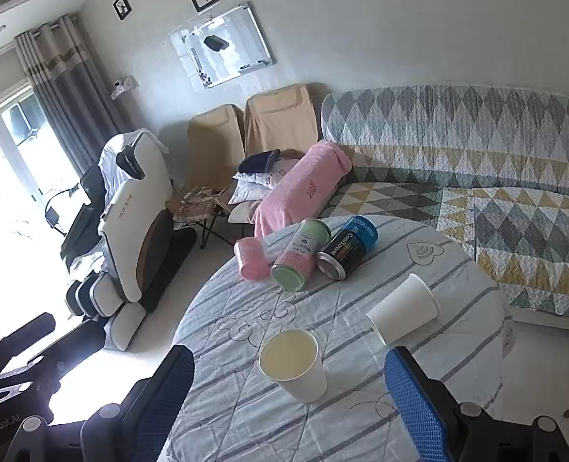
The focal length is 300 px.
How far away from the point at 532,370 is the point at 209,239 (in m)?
2.229

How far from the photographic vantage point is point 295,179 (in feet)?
4.169

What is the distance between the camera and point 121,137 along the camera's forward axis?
1983 millimetres

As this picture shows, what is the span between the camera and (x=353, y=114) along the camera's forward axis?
4.628 feet

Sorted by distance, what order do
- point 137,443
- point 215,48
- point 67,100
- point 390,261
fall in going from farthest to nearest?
point 67,100 → point 215,48 → point 390,261 → point 137,443

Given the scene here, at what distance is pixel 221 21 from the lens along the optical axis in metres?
1.521

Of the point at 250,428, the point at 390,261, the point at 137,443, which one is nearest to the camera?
the point at 137,443

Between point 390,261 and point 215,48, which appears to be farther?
point 215,48

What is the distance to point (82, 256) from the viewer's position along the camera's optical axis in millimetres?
1817

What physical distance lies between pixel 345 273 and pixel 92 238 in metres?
2.126

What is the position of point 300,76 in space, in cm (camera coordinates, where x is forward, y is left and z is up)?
(159.8, -9.1, 91.7)

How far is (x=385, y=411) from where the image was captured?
0.304 m

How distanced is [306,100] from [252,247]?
50.70 inches

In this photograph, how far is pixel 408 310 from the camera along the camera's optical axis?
1.186ft

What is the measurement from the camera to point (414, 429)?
80mm

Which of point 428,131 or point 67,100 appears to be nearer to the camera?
point 428,131

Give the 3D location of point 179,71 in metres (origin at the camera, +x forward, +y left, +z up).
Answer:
(1.941, 0.785, 1.237)

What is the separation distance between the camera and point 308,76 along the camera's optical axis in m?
1.573

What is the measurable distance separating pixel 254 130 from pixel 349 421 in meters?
1.827

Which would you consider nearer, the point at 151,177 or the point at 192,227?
the point at 151,177

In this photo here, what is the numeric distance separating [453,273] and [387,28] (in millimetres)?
1348

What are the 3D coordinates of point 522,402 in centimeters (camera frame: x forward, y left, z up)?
(65.3, -83.1, -55.2)

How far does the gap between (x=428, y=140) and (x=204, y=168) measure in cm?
161.1
